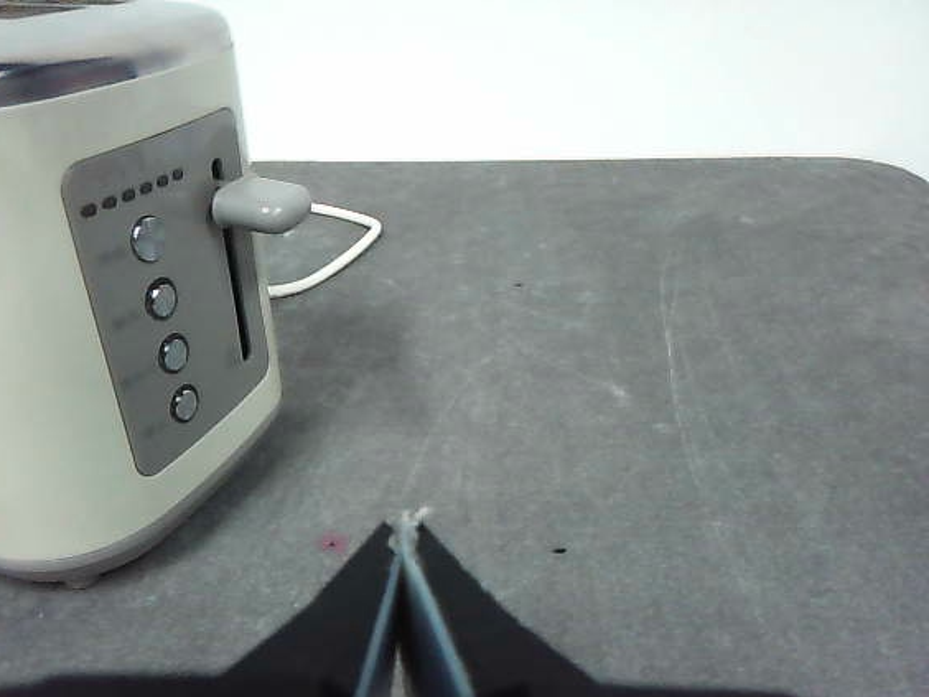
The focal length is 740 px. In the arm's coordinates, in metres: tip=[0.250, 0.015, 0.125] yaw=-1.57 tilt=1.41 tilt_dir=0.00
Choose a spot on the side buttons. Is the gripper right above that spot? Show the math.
Side buttons: pixel (162, 299)
Spot straight below the gripper: below the image
Error right in the image ≈ -0.083 m
Error up in the image ≈ 0.125 m
Image right, in the arm's axes = (cos(yaw), sin(yaw)) = (cos(-1.57), sin(-1.57)) = (0.001, -1.000)
Image up, in the arm's axes = (-sin(yaw), cos(yaw)) = (1.000, 0.001)
Move = error right * image right + error up * image up = -0.083 * (0.001, -1.000) + 0.125 * (1.000, 0.001) = (0.125, 0.083) m
New position = tip + move = (0.250, 0.015) + (0.125, 0.083) = (0.375, 0.098) m
Length of the move = sqrt(0.125^2 + 0.083^2) = 0.150 m
Lined up (within 0.02 m)? 0.150 >= 0.02, so no
